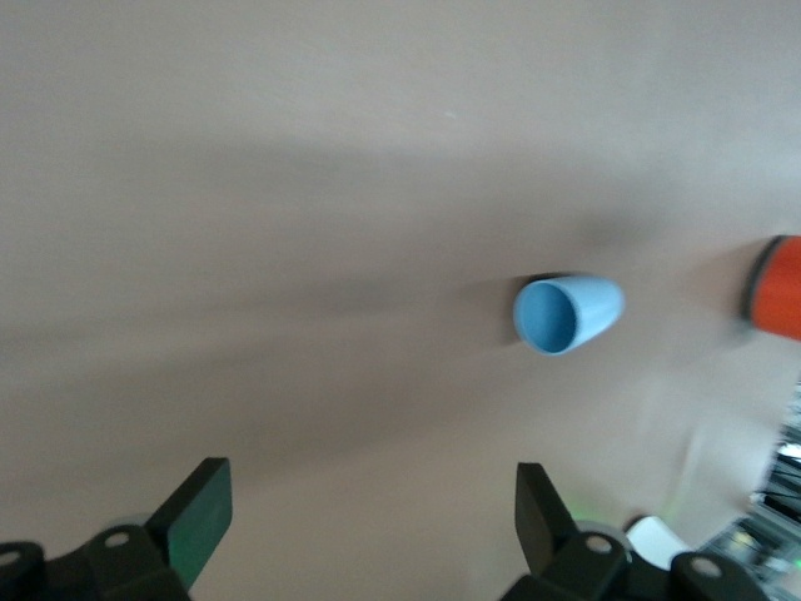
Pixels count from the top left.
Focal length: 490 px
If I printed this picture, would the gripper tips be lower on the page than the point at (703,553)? No.
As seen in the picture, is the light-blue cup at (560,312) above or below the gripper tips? The light-blue cup at (560,312) appears above the gripper tips in the picture.
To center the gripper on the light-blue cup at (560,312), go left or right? Right, as far as I can tell.
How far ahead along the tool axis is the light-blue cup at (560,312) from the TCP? Still 355 millimeters.
